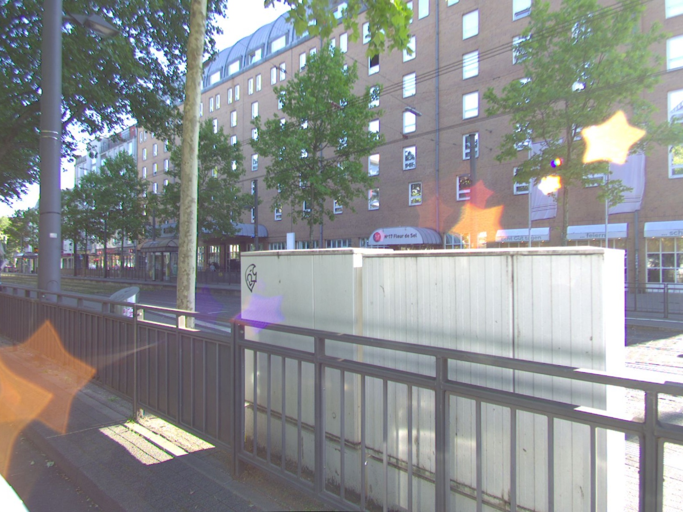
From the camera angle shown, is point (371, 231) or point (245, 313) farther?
point (371, 231)

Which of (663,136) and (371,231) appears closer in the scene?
(663,136)

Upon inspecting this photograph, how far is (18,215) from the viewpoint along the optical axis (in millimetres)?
64954

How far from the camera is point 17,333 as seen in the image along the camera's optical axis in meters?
6.11

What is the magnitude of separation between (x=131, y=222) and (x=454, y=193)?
2683 cm

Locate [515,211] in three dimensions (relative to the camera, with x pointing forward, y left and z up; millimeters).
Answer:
(27977, -11045, 2737)

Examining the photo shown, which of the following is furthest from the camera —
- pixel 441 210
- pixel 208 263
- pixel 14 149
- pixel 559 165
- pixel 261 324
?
pixel 208 263

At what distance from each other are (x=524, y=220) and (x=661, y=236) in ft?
22.4

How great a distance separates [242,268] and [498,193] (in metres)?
28.2

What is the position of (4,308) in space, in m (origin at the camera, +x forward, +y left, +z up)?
(6.64, 5.51, -0.83)

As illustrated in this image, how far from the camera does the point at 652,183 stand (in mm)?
23639

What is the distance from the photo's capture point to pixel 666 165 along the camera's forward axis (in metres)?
23.3

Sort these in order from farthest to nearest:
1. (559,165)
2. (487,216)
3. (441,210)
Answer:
(441,210), (487,216), (559,165)

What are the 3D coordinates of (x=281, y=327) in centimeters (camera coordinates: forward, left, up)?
(1088, 156, -177)

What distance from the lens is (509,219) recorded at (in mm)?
28218

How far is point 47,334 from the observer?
5574 millimetres

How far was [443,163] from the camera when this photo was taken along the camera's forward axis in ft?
102

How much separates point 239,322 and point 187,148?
8265mm

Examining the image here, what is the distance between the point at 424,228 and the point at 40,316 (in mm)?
28714

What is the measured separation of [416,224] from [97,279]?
31504 mm

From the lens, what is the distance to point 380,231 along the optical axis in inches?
1229

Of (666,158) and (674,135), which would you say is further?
(666,158)

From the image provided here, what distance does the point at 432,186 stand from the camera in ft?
104
